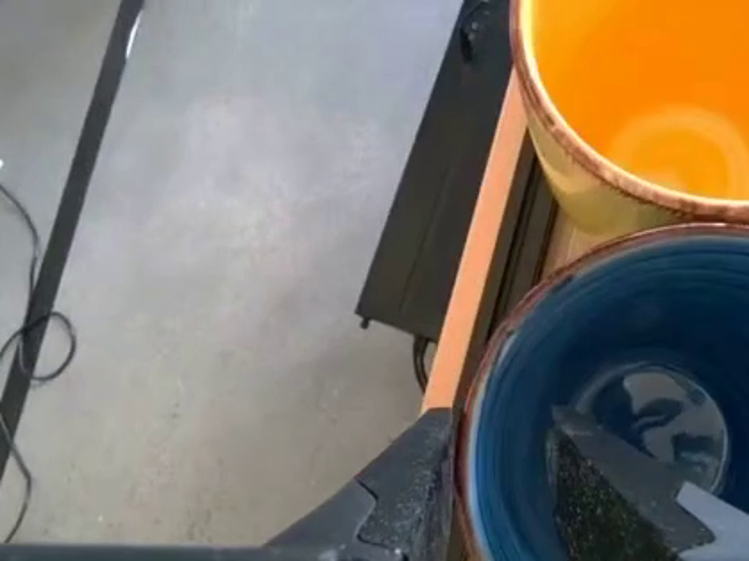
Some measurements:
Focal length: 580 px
end effector lateral offset to the mug at pixel x=717, y=292 = Right by 4.5 cm
TCP vertical move in camera frame for the mug at pixel x=717, y=292 = Up
the mug at pixel x=717, y=292 distance along gripper axis = 1.6 cm
